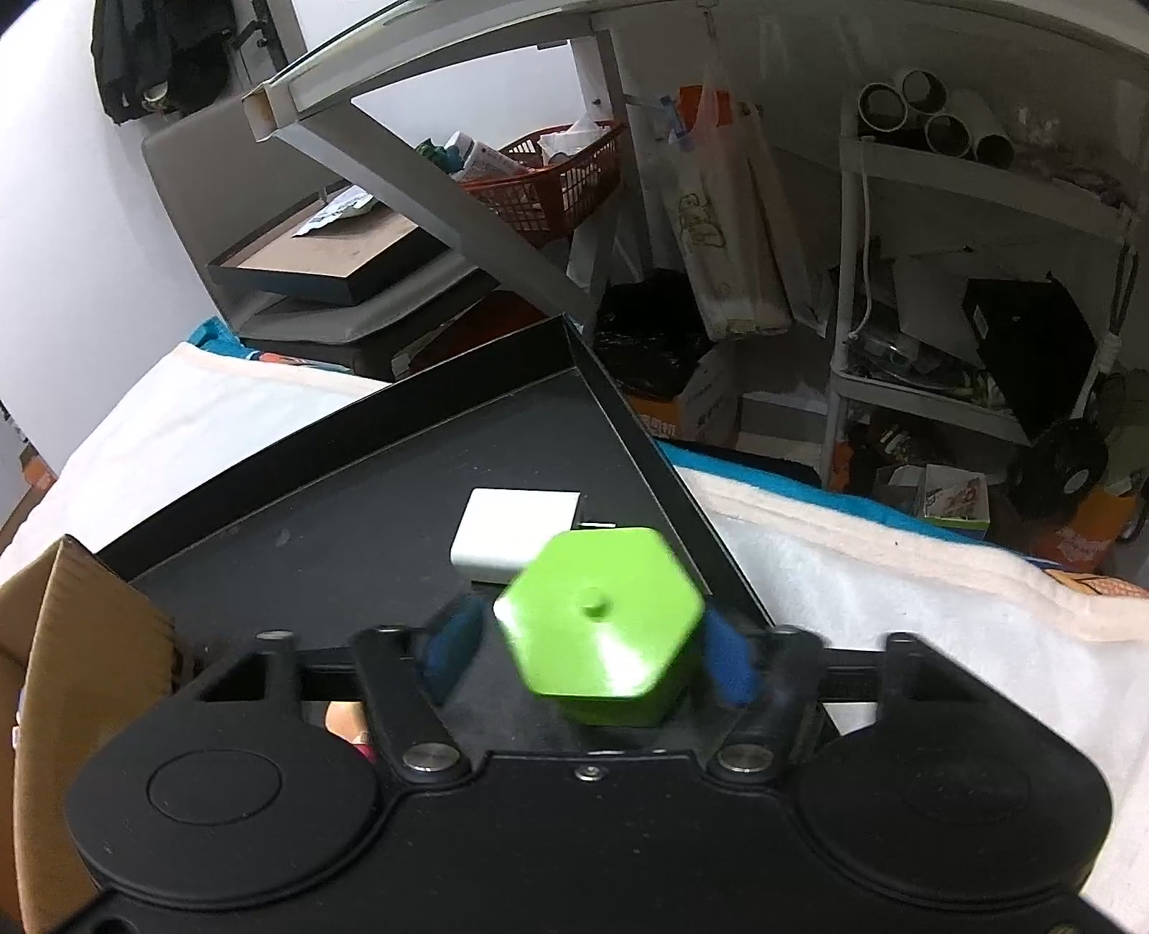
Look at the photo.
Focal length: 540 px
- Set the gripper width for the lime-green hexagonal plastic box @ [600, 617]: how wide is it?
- 0.053 meters.
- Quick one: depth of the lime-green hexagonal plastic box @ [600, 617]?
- 0.136 meters.
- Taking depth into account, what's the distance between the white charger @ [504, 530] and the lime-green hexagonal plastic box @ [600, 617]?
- 0.074 meters.
